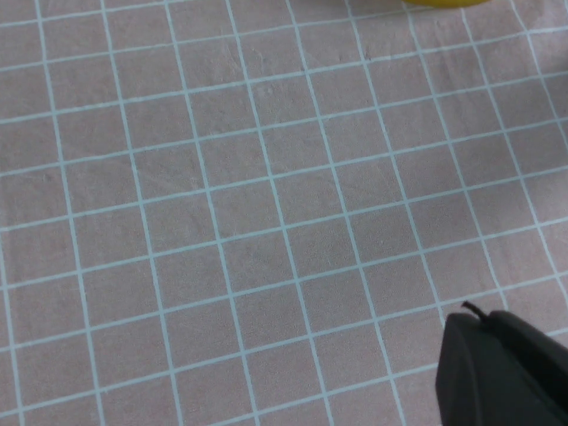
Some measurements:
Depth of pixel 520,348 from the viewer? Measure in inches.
Somewhere near 3.9in.
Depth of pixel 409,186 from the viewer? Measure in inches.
Somewhere near 16.4in.
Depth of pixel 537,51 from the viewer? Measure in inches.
Somewhere near 18.5in.
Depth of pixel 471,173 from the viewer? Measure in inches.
Somewhere near 16.8in.
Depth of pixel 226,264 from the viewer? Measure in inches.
Somewhere near 15.0in.
